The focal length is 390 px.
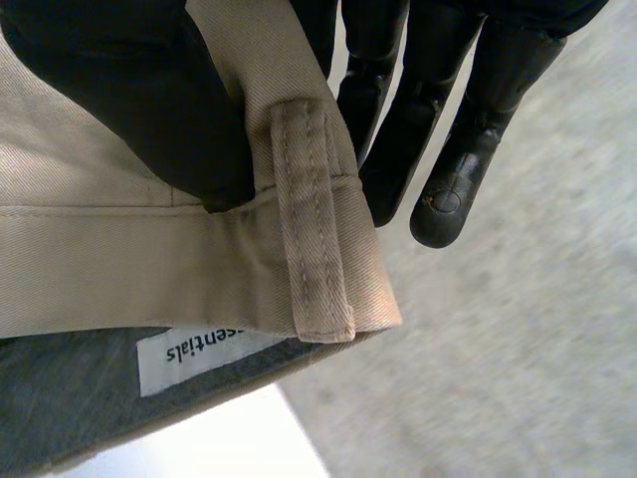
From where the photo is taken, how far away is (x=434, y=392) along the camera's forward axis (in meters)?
0.711

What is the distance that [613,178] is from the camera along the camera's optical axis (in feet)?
2.062

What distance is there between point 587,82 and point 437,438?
0.657 metres

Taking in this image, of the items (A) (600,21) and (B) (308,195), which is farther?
(A) (600,21)

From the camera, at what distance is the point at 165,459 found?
0.497 m

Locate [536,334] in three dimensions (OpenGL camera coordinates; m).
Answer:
(0.381, -0.169, -0.669)

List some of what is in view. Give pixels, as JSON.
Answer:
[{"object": "white label", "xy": [199, 351]}]

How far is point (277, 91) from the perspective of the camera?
0.101 metres

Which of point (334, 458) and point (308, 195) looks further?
point (334, 458)

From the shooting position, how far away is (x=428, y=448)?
0.717 metres

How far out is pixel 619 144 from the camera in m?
0.623

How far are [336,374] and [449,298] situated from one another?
25.9cm

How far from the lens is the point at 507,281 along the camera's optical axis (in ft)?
2.236

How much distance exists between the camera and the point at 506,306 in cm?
68.2

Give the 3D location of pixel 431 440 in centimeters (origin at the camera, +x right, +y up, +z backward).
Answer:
(21.4, -37.6, -71.5)

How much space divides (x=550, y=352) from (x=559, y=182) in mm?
287

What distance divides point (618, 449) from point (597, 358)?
148 millimetres

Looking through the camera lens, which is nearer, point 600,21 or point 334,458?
point 600,21
